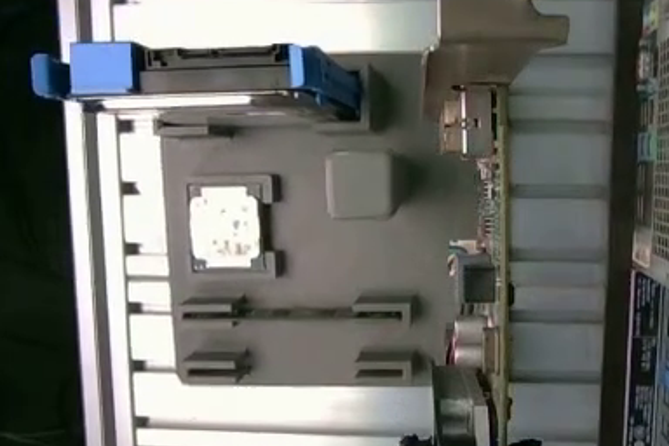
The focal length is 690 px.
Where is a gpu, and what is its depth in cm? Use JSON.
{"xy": [486, 288], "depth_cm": 15.5}
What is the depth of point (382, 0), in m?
0.419
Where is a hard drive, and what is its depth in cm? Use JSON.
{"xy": [199, 77], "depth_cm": 27.9}
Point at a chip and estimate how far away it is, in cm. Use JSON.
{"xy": [227, 220], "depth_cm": 42.3}
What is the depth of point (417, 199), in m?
0.431
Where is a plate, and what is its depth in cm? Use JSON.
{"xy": [309, 253], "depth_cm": 43.8}
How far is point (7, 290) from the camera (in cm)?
134.5
